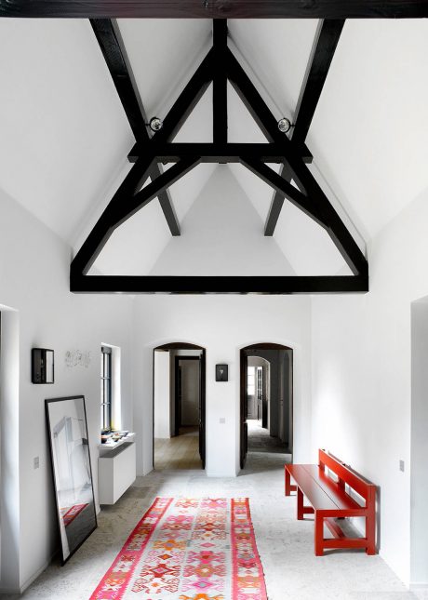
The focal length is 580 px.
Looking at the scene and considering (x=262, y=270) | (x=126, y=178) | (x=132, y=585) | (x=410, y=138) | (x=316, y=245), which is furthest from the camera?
(x=262, y=270)

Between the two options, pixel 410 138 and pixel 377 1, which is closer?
pixel 377 1

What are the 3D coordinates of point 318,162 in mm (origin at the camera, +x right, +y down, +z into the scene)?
(1031, -1356, 5738)

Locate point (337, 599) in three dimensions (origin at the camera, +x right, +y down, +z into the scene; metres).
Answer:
(0.96, 2.34, 4.54)

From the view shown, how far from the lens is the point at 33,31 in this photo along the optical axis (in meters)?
3.50

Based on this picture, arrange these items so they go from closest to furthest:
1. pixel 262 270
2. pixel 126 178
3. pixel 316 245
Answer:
pixel 126 178 → pixel 316 245 → pixel 262 270

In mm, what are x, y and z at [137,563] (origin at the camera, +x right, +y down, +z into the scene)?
(-700, 2402, 5316)

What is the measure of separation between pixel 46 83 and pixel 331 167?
2.76 metres

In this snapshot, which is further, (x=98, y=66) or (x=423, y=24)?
(x=98, y=66)

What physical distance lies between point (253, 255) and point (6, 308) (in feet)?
17.0

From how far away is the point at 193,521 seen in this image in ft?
21.9

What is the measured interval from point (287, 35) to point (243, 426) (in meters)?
6.95

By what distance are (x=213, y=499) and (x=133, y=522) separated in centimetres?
144

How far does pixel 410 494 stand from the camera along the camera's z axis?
4.66 metres

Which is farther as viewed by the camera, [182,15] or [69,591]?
[69,591]

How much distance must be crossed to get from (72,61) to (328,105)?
2.11 m

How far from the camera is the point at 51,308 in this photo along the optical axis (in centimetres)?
547

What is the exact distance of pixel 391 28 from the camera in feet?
11.7

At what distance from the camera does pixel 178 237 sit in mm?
9227

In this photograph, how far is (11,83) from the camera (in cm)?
362

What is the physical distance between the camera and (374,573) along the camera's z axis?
16.6 feet

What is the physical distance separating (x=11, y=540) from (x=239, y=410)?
18.3ft

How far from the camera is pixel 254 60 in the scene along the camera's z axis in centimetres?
553
